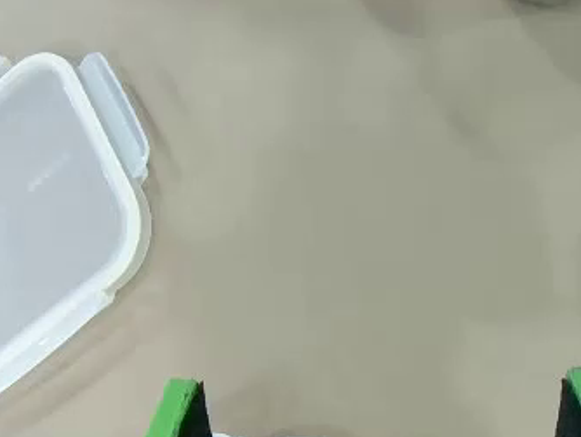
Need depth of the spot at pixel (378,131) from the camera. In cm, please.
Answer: Around 26.0 centimetres.
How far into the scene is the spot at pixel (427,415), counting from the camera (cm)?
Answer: Roughly 24.2 centimetres from the viewpoint.
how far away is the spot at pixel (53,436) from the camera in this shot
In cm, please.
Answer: The depth is 28.5 centimetres.
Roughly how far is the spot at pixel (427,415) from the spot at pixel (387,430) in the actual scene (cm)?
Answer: They're about 1.8 centimetres apart.
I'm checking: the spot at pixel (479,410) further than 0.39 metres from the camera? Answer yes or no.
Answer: no
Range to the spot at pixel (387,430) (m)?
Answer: Roughly 0.245 metres from the viewpoint.
